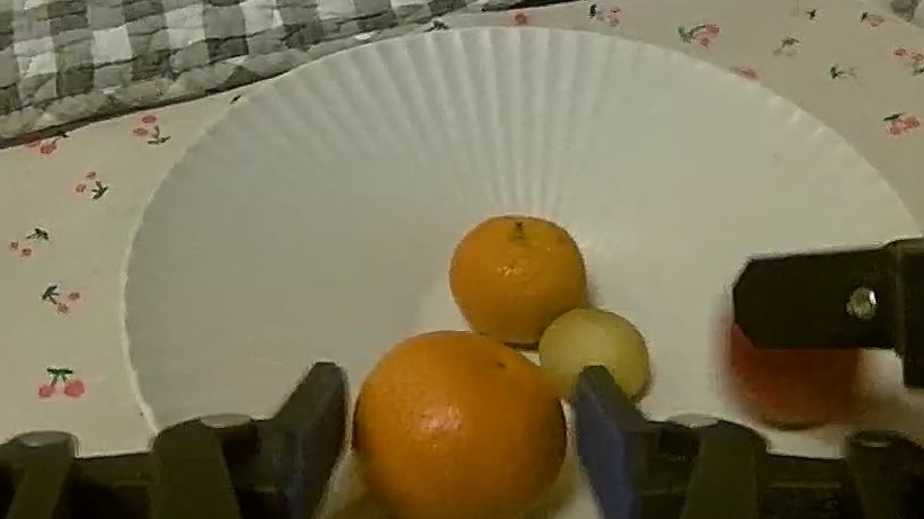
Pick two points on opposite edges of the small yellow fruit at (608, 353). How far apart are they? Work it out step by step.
Real size ≈ 2.7 cm
Edge pixels: (539, 352), (648, 354)
Size in pixels = √((648 - 539)² + (354 - 352)²) = 109 px
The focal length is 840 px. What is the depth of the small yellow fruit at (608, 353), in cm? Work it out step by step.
Depth = focal length · real size / size in pixels = 840 · 2.7 / 109 = 20.8 cm
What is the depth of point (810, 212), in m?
0.236
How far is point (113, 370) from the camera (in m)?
0.219
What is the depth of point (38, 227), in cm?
25.9
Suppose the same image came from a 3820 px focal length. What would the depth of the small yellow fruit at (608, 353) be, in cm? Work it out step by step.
Depth = focal length · real size / size in pixels = 3820 · 2.7 / 109 = 94.6 cm
